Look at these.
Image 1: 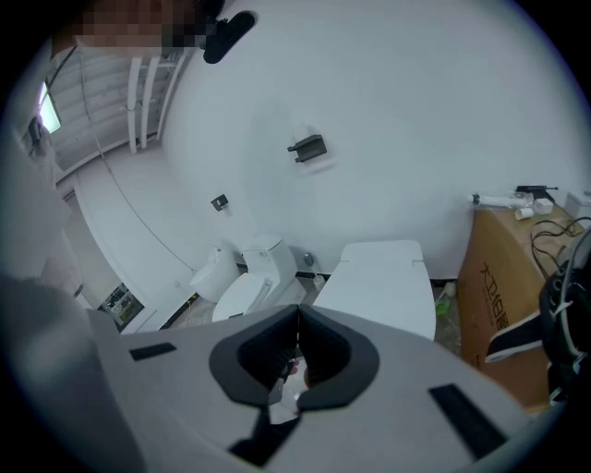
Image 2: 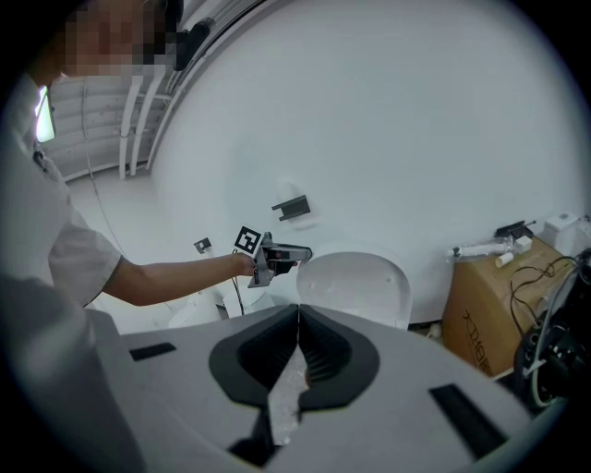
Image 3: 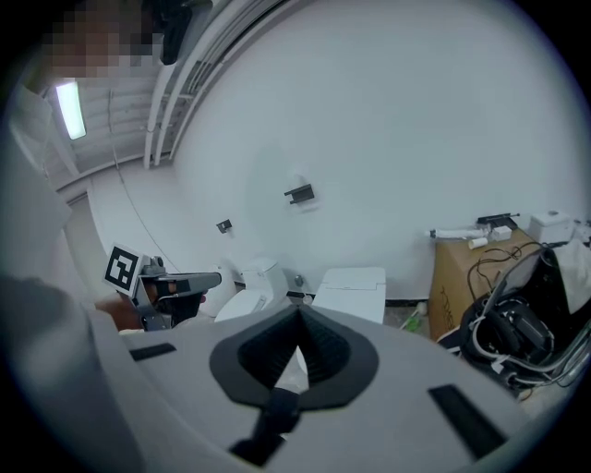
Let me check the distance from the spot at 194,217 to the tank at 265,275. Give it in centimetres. ~191.1 centimetres.
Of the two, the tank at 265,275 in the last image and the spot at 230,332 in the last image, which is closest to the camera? The spot at 230,332 in the last image.
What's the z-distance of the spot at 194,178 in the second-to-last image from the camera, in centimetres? ~102.5 centimetres.
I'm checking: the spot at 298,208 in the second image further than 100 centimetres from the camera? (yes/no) No.
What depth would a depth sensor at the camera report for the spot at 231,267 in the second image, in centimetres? ~33.3 centimetres.
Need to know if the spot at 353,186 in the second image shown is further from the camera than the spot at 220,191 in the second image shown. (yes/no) No.
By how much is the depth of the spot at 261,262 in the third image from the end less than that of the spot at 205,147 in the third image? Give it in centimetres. 22.1 centimetres.
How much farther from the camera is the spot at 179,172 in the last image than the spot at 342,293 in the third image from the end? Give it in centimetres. 120.5 centimetres.
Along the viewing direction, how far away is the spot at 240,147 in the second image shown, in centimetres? ~74.3 centimetres.
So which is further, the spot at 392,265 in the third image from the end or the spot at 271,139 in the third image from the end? The spot at 271,139 in the third image from the end.
